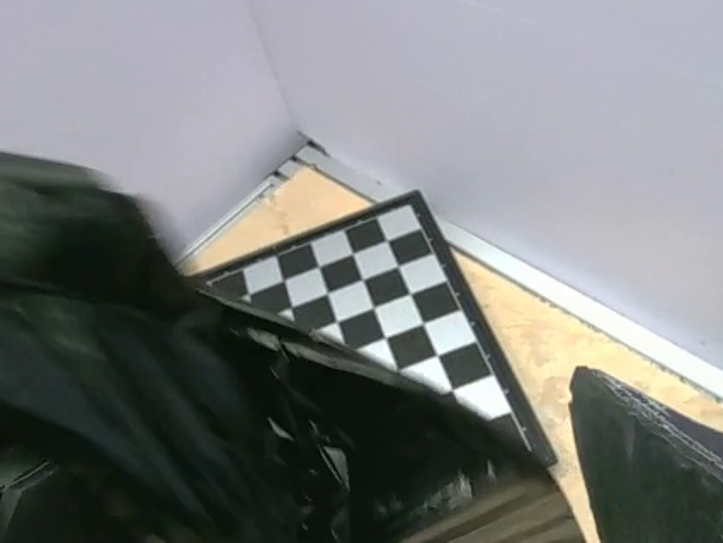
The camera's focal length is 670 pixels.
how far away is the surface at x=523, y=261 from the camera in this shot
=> About 628 millimeters.
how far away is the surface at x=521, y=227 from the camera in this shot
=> About 614 millimeters.
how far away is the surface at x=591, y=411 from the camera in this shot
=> About 133 millimeters.
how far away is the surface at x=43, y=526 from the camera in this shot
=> About 87 millimeters.
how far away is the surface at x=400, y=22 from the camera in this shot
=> About 553 millimeters.
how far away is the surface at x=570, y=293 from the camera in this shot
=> About 594 millimeters.
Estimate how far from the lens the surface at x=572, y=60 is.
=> About 448 millimeters.
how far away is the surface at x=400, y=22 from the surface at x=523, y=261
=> About 239 millimeters.
